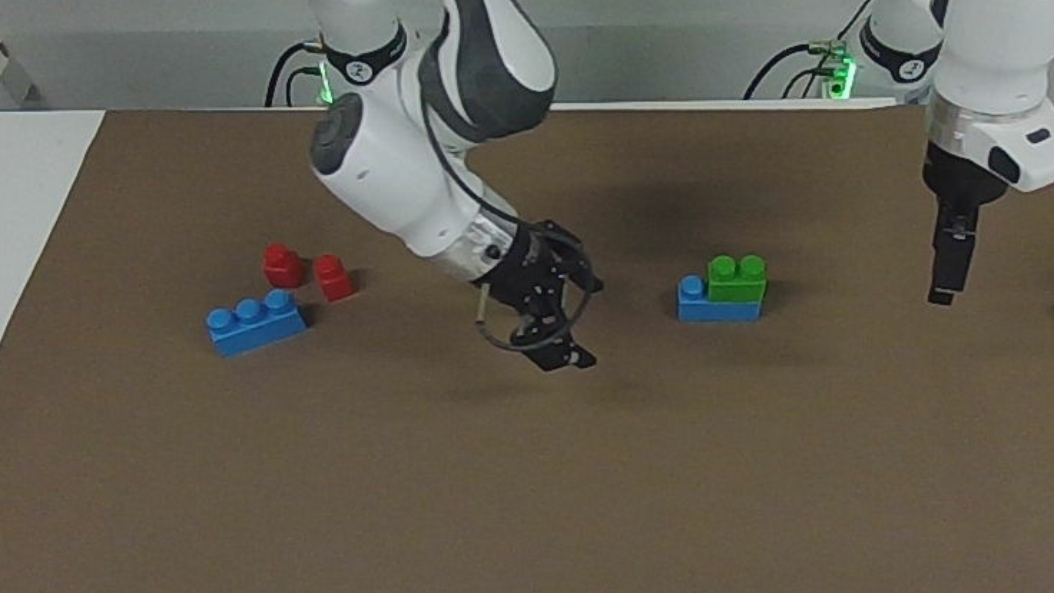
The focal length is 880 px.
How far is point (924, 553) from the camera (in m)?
0.884
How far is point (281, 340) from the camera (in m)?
1.006
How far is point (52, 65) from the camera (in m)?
1.908
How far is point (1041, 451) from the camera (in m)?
0.946
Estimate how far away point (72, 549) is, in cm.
87.0
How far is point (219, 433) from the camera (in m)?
0.944
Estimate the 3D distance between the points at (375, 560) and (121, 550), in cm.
25.2
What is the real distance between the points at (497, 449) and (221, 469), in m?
0.287
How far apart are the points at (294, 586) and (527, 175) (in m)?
0.569
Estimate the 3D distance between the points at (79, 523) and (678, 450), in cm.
61.1
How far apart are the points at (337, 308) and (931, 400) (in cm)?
69.6
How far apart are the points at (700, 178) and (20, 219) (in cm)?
86.5
